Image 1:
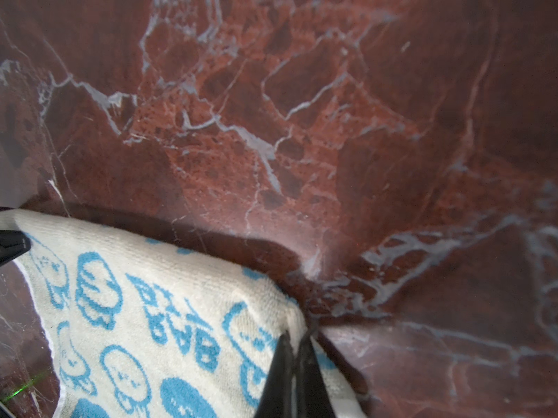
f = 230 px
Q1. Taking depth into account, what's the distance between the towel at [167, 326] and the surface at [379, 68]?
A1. 15.1 cm

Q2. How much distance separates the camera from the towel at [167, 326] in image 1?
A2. 13.4 cm

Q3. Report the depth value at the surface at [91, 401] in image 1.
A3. 21.2 cm

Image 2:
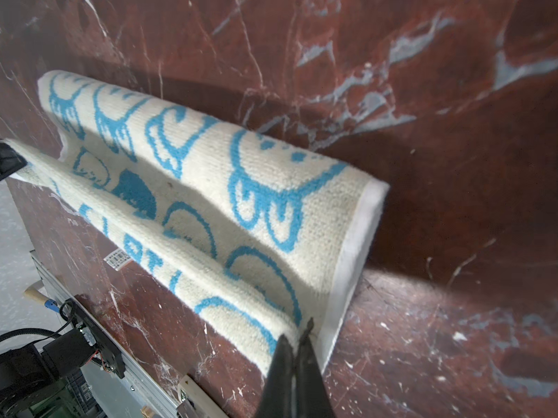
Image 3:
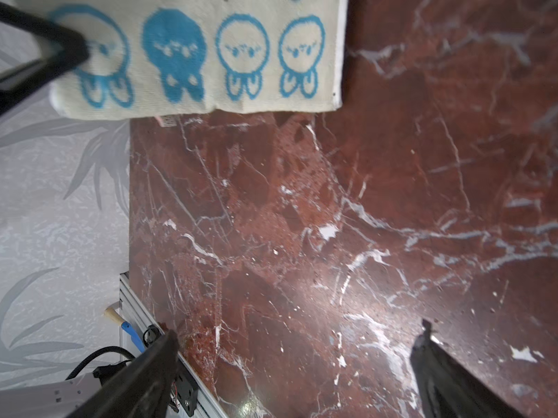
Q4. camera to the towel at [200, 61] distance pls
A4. 21.5 cm

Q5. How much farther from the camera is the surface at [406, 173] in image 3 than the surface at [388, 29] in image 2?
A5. 10.7 cm

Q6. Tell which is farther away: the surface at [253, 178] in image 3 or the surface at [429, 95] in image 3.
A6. the surface at [253, 178] in image 3

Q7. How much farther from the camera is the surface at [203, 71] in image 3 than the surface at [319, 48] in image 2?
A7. 12.8 cm

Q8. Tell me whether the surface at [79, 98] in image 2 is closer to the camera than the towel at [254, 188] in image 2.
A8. no

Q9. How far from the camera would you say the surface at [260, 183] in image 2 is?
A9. 9.3 cm

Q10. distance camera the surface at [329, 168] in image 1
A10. 8.2 cm

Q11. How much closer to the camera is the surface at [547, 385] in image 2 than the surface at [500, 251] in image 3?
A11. 6.9 cm

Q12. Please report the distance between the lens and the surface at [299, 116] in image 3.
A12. 24.9 cm

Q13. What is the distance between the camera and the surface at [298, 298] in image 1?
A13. 10.2 cm

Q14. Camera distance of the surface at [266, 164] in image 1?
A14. 9.2 cm

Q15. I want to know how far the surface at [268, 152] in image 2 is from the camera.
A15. 9.4 cm

